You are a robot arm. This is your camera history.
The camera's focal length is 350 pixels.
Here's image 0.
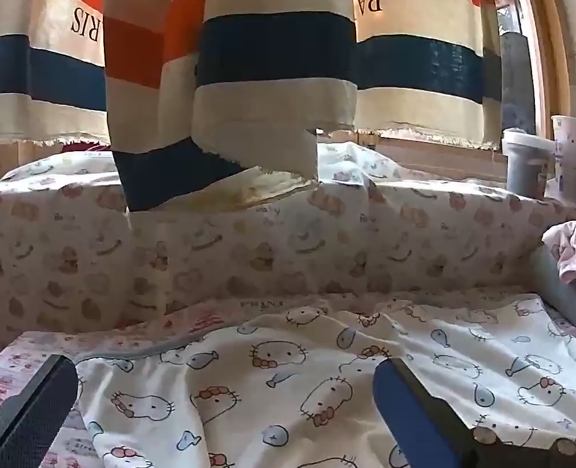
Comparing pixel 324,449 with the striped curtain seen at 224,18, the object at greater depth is the striped curtain seen at 224,18.
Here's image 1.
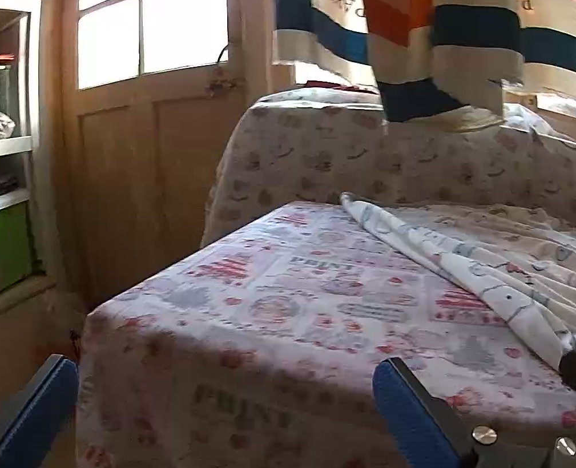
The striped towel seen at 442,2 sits 38.8 cm from the camera.
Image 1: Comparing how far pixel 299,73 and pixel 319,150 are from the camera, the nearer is pixel 319,150.
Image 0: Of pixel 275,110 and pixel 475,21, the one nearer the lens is pixel 275,110.
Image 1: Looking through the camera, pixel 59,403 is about 7.6 cm away.
